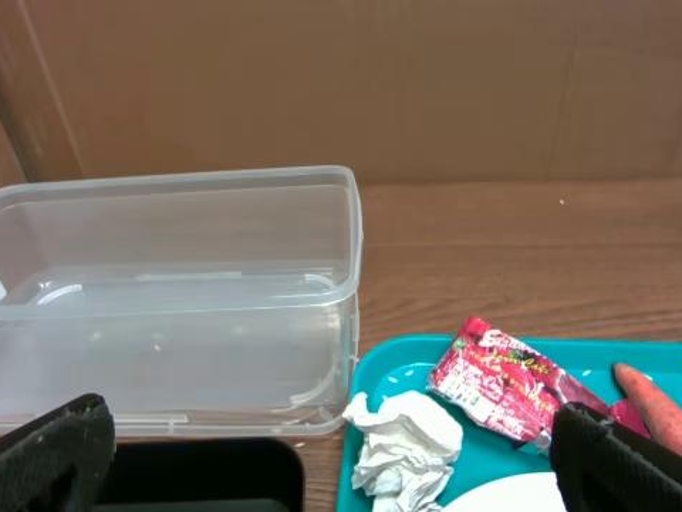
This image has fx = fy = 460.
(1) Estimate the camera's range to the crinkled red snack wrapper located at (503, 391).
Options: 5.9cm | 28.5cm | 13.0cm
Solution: 28.5cm
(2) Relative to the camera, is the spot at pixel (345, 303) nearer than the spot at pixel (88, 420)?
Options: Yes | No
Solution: No
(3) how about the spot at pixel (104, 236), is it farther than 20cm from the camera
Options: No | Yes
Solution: Yes
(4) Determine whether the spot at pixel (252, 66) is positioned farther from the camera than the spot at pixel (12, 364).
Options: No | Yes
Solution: Yes
